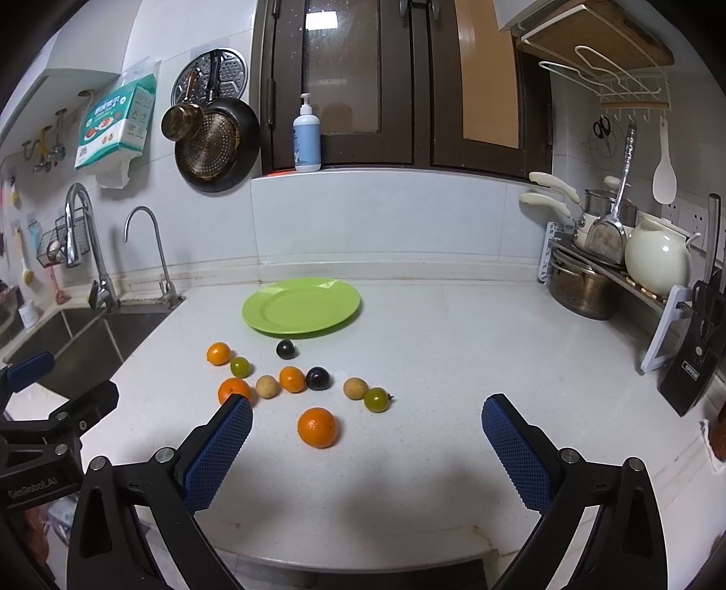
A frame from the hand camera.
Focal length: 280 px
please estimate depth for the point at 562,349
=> 38.8 cm, roughly.
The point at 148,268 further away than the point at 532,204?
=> yes
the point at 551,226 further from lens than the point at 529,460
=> yes
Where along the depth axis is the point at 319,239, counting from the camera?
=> Roughly 61.0 cm.
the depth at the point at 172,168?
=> I'd say 49.5 cm.
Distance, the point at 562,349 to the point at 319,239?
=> Close to 54.2 cm.
